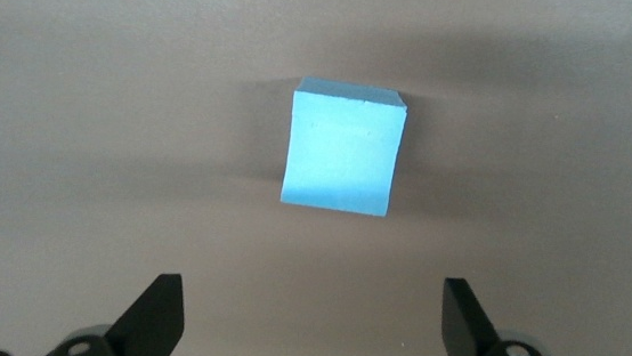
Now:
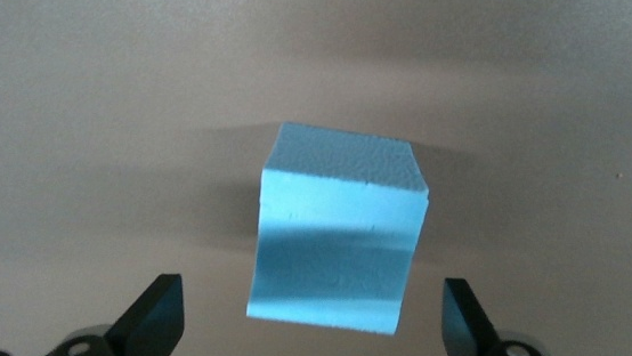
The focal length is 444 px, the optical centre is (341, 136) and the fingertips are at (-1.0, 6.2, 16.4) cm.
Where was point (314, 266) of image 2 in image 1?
[329, 160]
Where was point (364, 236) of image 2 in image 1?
[363, 139]
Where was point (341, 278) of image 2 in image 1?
[347, 170]
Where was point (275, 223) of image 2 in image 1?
[302, 129]
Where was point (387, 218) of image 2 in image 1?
[378, 126]
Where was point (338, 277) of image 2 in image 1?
[345, 169]
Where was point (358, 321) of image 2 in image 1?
[359, 205]
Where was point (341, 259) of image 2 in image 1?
[347, 156]
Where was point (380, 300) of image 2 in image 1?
[374, 189]
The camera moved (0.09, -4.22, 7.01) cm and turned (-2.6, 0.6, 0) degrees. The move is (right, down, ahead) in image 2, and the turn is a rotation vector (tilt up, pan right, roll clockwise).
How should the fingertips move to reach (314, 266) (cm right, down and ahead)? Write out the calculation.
Same point in image 1: (329, 160)
Lens distortion: small
Corrected for the turn = (329, 160) rotated by (2.6, -0.6, 0) degrees = (324, 140)
Parallax in y = 140 − 266 = -126 px
Pixels from centre = 140 − 136 = 4 px
Depth = (focal length × move down − pixels from centre × move ahead) ÷ parallax = (444 × (-4.22) − 4 × 7.01) ÷ (-126) = (-1873.68 − 28.04) ÷ (-126) = -1901.72 ÷ (-126) = 15.1 cm
Right of the camera = (x − centre x) × depth ÷ focal length = (314 − 341) × 15.1 ÷ 444 = -0.9 cm
Down from the camera = (y − centre y) × depth ÷ focal length = (266 − 136) × 15.1 ÷ 444 = 4.4 cm
From the fingertips = (right, down, depth) − fingertips = (-0.9, 4.4, 15.1) − (-1.0, 6.2, 16.4) = (0.1, -1.8, -1.3) cm
Between the fingers? no
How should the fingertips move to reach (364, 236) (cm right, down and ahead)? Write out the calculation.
Same point in image 1: (363, 139)
Lens distortion: small
Corrected for the turn = (363, 139) rotated by (2.6, -0.6, 0) degrees = (358, 119)
Parallax in y = 119 − 236 = -117 px
Pixels from centre = 119 − 136 = -17 px
Depth = (focal length × move down − pixels from centre × move ahead) ÷ parallax = (444 × (-4.22) − (-17) × 7.01) ÷ (-117) = (-1873.68 − (-119.17)) ÷ (-117) = -1754.51 ÷ (-117) = 15.0 cm
Right of the camera = (x − centre x) × depth ÷ focal length = (364 − 341) × 15.0 ÷ 444 = 0.8 cm
Down from the camera = (y − centre y) × depth ÷ focal length = (236 − 136) × 15.0 ÷ 444 = 3.4 cm
From the fingertips = (right, down, depth) − fingertips = (0.8, 3.4, 15.0) − (-1.0, 6.2, 16.4) = (1.8, -2.8, -1.4) cm
Between the fingers? no
